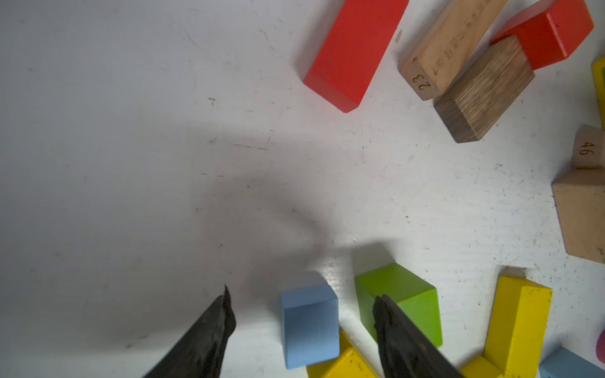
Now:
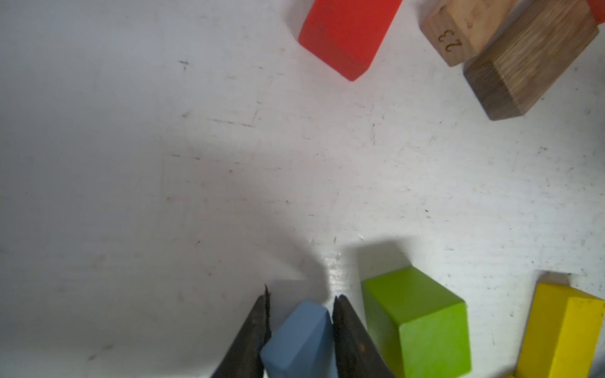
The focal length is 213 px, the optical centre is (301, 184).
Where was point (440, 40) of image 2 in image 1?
[414, 81]
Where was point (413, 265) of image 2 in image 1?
[397, 262]
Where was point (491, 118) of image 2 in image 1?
[456, 141]
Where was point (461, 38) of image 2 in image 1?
[429, 81]
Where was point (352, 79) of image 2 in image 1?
[346, 111]
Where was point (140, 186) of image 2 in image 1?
[174, 199]
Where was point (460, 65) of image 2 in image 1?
[431, 100]
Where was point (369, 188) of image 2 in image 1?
[360, 199]
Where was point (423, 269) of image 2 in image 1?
[405, 265]
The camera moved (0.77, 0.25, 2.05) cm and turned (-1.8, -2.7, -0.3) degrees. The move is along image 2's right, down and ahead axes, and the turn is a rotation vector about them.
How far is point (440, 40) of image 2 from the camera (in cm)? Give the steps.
Same point in image 1: (414, 81)
Lens distortion: small, but non-square pixels can throw off triangulation
Estimated depth: about 9.6 cm
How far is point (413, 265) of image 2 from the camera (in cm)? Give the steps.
Same point in image 1: (397, 262)
Lens distortion: small
With the camera's turn undone = (397, 262) rotated by (1.8, 2.7, 0.3) degrees = (408, 257)
Parallax in y = 257 - 265 = -8 px, too small to triangulate
Estimated depth: about 11.0 cm
